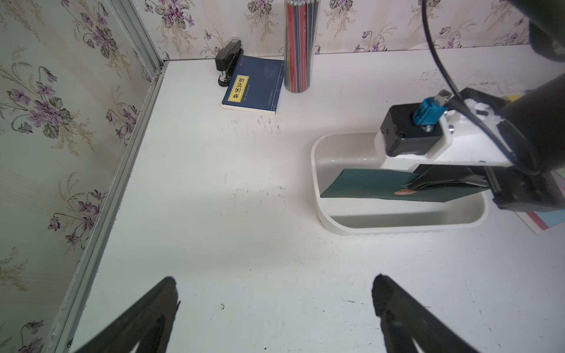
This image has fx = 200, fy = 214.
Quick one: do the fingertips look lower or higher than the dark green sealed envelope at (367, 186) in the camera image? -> Lower.
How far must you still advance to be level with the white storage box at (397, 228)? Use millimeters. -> 170 mm.
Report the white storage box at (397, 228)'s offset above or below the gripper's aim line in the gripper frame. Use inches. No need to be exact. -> Down: 5 in.
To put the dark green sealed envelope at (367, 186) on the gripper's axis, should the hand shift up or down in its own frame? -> Down.
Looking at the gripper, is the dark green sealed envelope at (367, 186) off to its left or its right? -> Right.
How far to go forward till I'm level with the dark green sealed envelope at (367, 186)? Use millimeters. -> 196 mm.
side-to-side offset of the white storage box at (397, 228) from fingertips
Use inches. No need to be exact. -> Right: 7 in.
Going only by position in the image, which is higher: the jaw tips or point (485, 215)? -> Point (485, 215).
